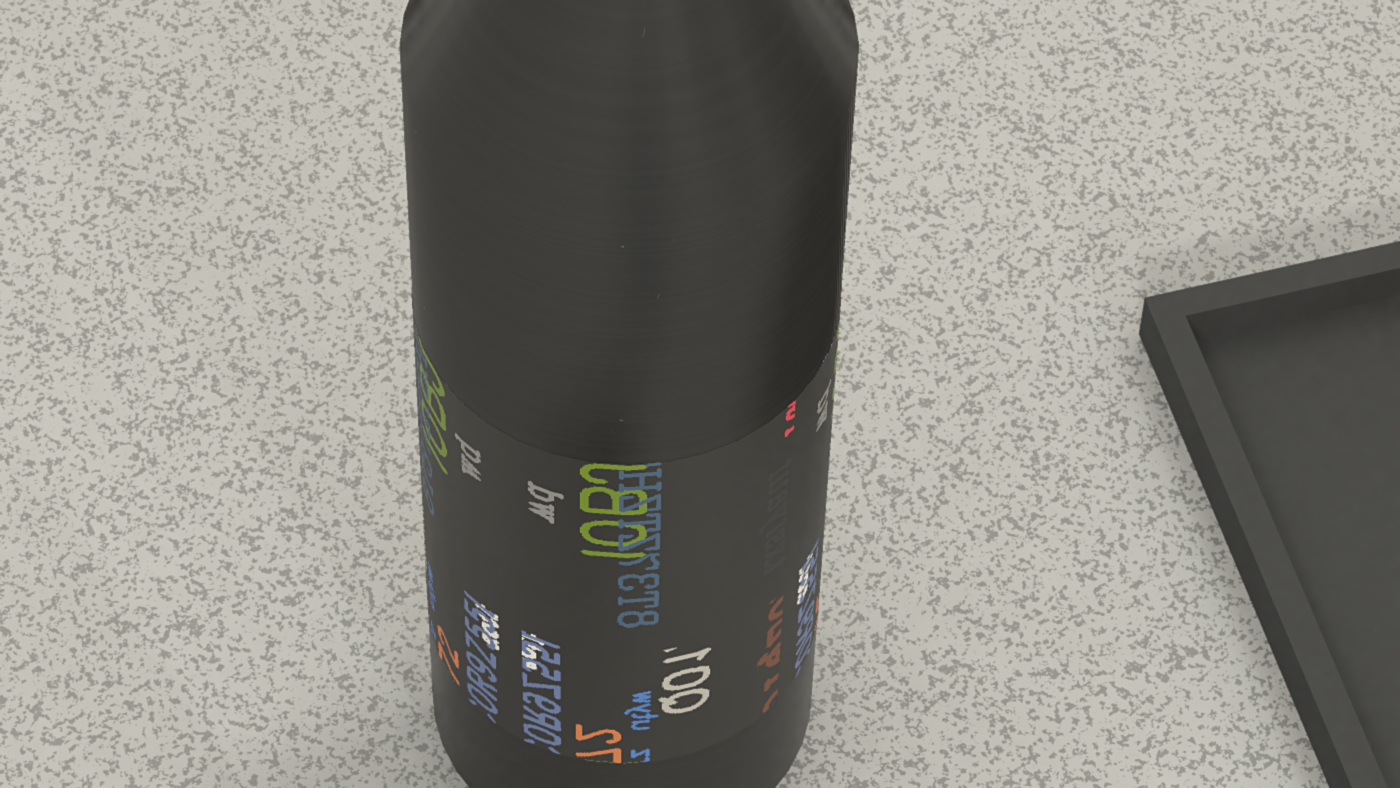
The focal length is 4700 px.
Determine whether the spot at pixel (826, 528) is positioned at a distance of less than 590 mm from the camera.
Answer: no
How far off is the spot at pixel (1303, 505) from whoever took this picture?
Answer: about 1118 mm
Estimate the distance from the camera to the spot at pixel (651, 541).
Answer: about 959 mm
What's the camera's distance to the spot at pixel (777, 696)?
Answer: about 1038 mm
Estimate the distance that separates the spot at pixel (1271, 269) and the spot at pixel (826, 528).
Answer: about 129 mm
